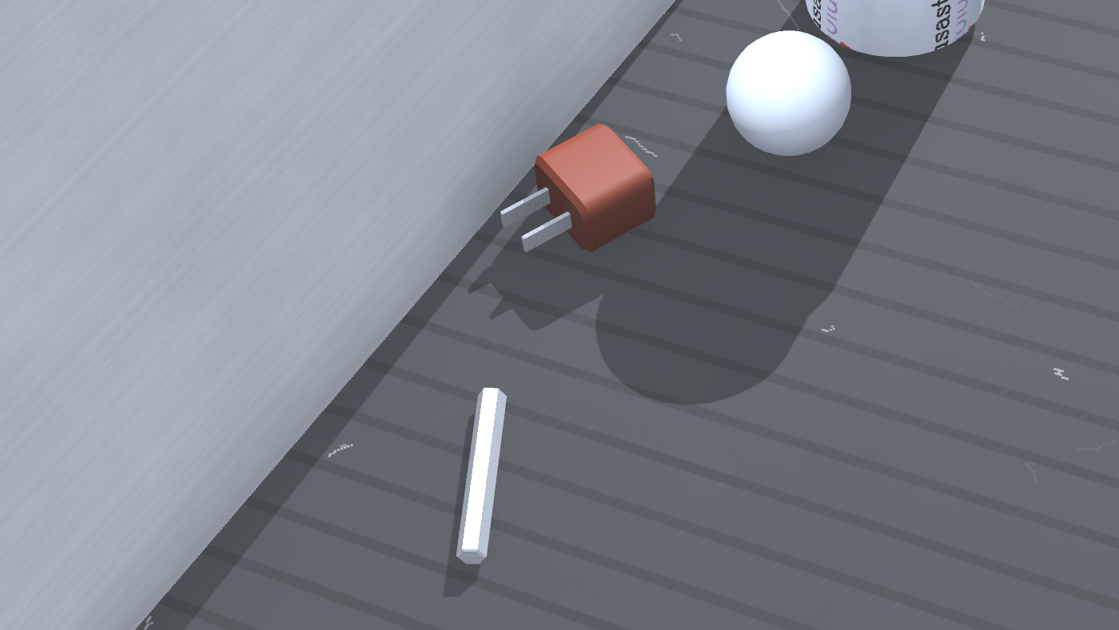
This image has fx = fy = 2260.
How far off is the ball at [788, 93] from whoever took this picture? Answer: Roughly 701 mm from the viewpoint.
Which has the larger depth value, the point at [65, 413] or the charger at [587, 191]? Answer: The charger at [587, 191] is the more distant one.
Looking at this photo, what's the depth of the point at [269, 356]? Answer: Its depth is about 644 mm.
